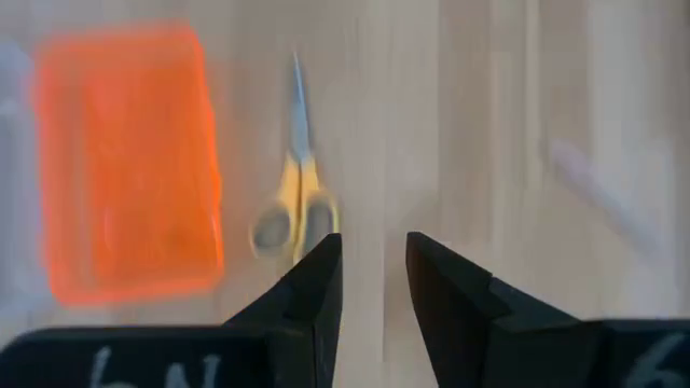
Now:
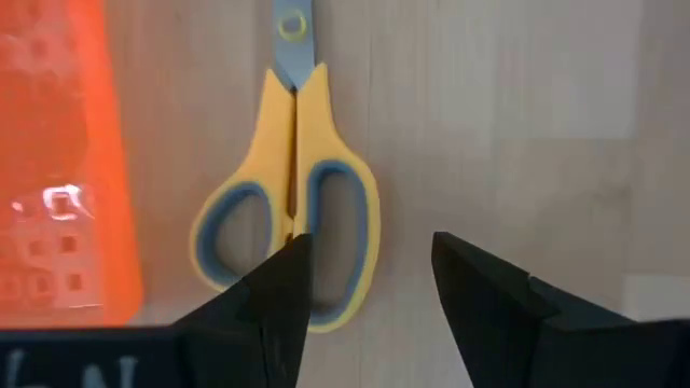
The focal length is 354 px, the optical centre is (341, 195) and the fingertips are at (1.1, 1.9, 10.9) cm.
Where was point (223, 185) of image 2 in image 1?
[266, 205]
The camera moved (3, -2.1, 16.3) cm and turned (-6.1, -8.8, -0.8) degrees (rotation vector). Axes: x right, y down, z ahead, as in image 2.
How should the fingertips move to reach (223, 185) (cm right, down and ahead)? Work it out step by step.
Same point in image 1: (266, 205)
Lens distortion: small
Without the rotation = (266, 205) rotated by (6.1, 8.8, 0.8) degrees = (321, 167)
Shift in x = 321 - 223 = 98 px
Pixels from centre = 321 - 341 = -20 px
Depth = (focal length * move right - pixels from centre * move ahead) / shift = (354 * 3 - (-20) * 16.3) / 98 = (1062 - (-326)) / 98 = 1388 / 98 = 14.2 cm
Right of the camera = (x - centre x) * depth / focal length = (223 - 341) * 14.2 / 354 = -4.7 cm
Down from the camera = (y - centre y) * depth / focal length = (185 - 195) * 14.2 / 354 = -0.4 cm
Offset = (right, down, depth) - fingertips = (-4.7, -0.4, 14.2) - (1.1, 1.9, 10.9) = (-5.8, -2.3, 3.3) cm
Between the fingers? no
